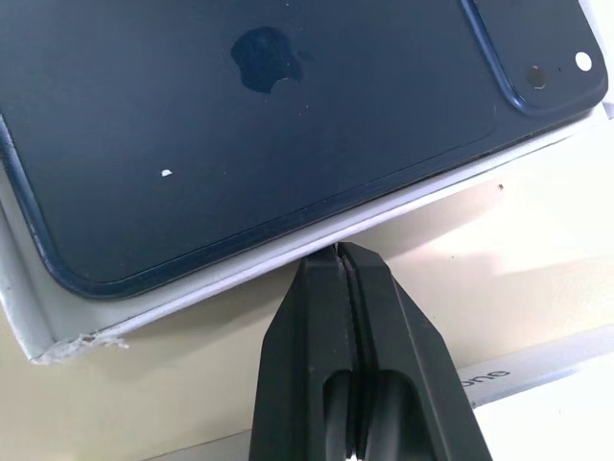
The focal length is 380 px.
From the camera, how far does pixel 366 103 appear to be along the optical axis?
0.090m

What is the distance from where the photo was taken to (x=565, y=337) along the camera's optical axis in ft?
0.396

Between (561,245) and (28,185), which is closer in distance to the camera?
(28,185)

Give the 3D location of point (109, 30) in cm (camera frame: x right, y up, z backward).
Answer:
(-4.3, 4.5, -8.4)

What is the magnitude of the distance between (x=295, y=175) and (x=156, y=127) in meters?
0.032

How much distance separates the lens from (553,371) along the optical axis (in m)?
0.101

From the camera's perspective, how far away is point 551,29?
103 millimetres

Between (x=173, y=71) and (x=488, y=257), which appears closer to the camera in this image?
(x=173, y=71)

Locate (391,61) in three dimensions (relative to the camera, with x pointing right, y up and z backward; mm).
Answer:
(22, 41, -92)

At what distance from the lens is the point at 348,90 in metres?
0.089

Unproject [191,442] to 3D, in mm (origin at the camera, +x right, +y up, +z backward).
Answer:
(-30, -57, -101)

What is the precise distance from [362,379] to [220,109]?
0.063 m

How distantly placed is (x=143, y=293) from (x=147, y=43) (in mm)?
56

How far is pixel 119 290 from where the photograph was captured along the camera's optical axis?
78 mm

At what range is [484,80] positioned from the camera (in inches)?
3.83

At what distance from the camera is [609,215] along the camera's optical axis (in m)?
0.128

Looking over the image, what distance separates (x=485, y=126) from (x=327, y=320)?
68mm

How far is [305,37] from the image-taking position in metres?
0.089

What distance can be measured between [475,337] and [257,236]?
0.255 ft
